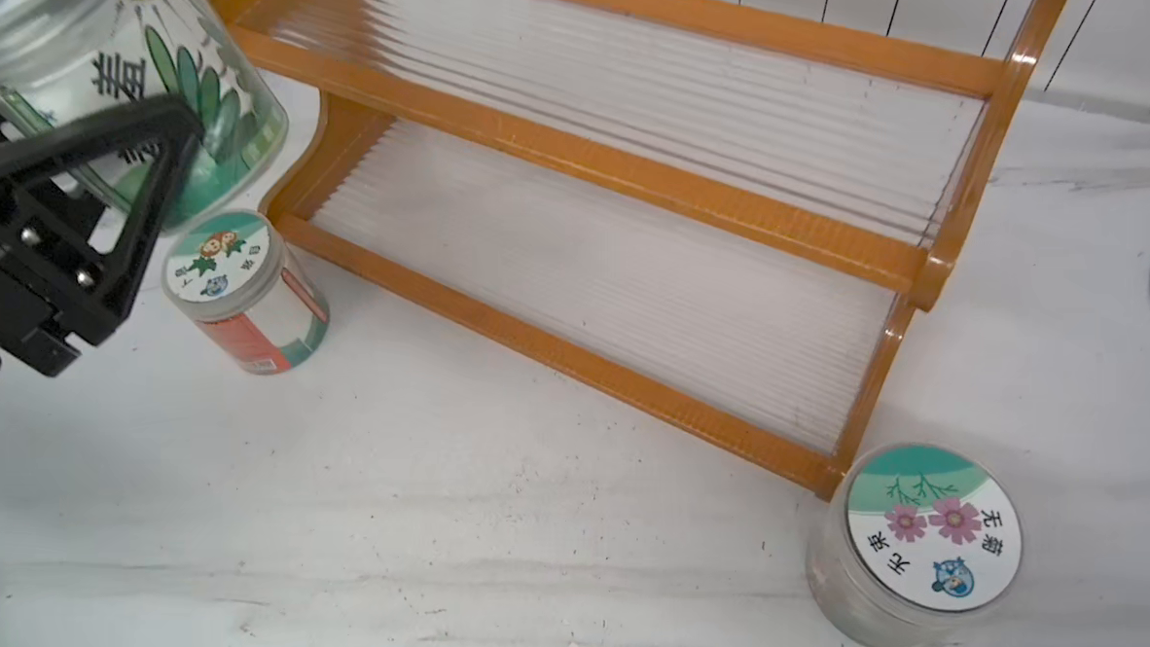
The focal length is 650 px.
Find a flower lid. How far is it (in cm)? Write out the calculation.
Pixel: (937, 537)
Edges: (848, 528), (1020, 528)
Size in the image = 1020 - 848 = 172 px
Actual size: about 7.6 cm
Distance from the camera = focal length * actual size / size in the image = 650 * 7.6 / 172 = 28.7 cm
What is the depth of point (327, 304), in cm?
53.8
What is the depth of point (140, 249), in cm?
26.2
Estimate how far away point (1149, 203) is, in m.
0.47
